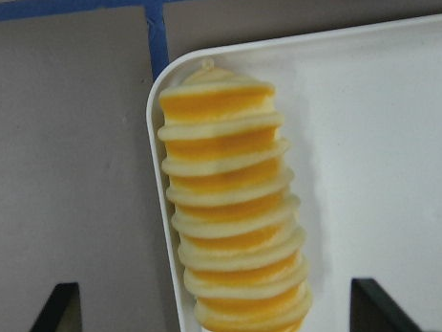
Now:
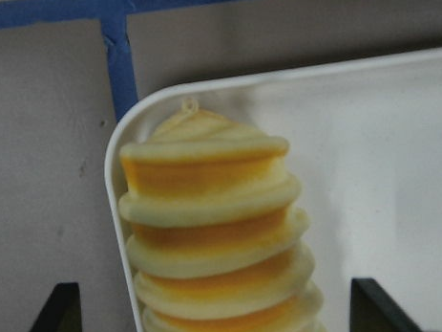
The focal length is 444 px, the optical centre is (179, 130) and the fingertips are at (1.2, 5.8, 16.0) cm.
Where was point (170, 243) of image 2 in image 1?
[197, 153]
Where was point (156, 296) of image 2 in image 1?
[184, 194]
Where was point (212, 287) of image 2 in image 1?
[224, 183]
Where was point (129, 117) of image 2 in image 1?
[164, 73]
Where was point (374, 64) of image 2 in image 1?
[333, 35]
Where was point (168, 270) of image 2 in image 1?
[194, 170]
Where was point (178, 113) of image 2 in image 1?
[199, 70]
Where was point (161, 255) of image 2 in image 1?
[190, 161]
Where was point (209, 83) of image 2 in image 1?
[221, 48]
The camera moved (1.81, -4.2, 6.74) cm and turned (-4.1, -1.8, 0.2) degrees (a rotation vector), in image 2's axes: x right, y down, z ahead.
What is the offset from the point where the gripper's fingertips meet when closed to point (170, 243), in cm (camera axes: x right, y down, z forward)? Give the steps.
In image 1: (197, 153)
Lens distortion: small
Corrected for the turn = (197, 153) rotated by (4.1, 1.8, -0.2) degrees = (211, 121)
Disparity in y = 121 - 243 = -122 px
Pixels from centre = 121 - 130 = -9 px
Depth = (focal length * move down - pixels from centre * move ahead) / disparity = (444 * (-4.2) - (-9) * 6.74) / (-122) = (-1864.8 - (-60.66)) / (-122) = -1804.14 / (-122) = 14.8 cm
Right of the camera = (x - centre x) * depth / focal length = (170 - 179) * 14.8 / 444 = -0.3 cm
Down from the camera = (y - centre y) * depth / focal length = (243 - 130) * 14.8 / 444 = 3.8 cm
From the fingertips = (right, down, depth) - fingertips = (-0.3, 3.8, 14.8) - (1.2, 5.8, 16.0) = (-1.5, -2.0, -1.2) cm
Would closing now pinch that exact spot? no
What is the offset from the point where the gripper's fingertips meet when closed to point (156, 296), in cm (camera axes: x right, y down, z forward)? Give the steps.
In image 1: (184, 194)
Lens distortion: small
Corrected for the turn = (184, 194) rotated by (4.1, 1.8, -0.2) degrees = (198, 162)
Disparity in y = 162 - 296 = -134 px
Pixels from centre = 162 - 130 = 32 px
Depth = (focal length * move down - pixels from centre * move ahead) / disparity = (444 * (-4.2) - 32 * 6.74) / (-134) = (-1864.8 - 215.68) / (-134) = -2080.48 / (-134) = 15.5 cm
Right of the camera = (x - centre x) * depth / focal length = (156 - 179) * 15.5 / 444 = -0.8 cm
Down from the camera = (y - centre y) * depth / focal length = (296 - 130) * 15.5 / 444 = 5.8 cm
From the fingertips = (right, down, depth) - fingertips = (-0.8, 5.8, 15.5) - (1.2, 5.8, 16.0) = (-2.0, 0.0, -0.5) cm
Would closing now pinch that exact spot? yes
